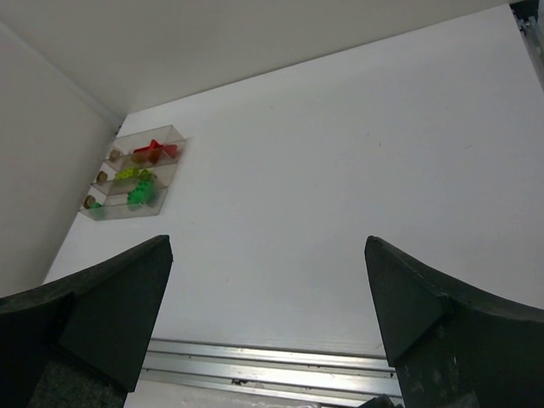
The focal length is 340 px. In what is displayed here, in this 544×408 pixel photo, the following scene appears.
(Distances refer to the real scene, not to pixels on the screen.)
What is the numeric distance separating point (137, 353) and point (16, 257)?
95.6 cm

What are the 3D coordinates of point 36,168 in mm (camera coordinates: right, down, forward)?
(-644, -96, 933)

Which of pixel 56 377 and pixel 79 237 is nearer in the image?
pixel 56 377

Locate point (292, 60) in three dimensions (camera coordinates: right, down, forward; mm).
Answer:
(55, -381, 890)

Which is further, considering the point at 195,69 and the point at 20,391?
the point at 195,69

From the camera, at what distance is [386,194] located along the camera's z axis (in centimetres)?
57.4

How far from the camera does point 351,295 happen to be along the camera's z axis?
51.1 centimetres

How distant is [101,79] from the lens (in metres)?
1.042

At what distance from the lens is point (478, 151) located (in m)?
0.541

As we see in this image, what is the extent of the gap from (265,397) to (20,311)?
1.612ft

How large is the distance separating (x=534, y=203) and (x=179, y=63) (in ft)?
2.909

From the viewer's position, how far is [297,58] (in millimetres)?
883

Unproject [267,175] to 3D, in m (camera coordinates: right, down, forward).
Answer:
(-0.009, -0.060, 0.719)

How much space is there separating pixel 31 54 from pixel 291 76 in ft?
2.436

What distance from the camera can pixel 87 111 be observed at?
3.589 feet

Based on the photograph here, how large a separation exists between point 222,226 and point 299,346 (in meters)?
0.292

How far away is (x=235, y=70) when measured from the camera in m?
0.944

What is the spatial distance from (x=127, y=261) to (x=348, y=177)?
55.2 centimetres

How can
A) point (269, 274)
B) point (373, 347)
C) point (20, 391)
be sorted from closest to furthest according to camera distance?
point (20, 391)
point (373, 347)
point (269, 274)

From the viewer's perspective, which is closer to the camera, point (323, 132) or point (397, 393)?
point (397, 393)

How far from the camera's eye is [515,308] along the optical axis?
0.073 meters

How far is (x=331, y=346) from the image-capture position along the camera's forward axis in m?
0.487

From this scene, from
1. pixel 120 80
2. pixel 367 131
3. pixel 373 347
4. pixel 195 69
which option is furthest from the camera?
pixel 120 80
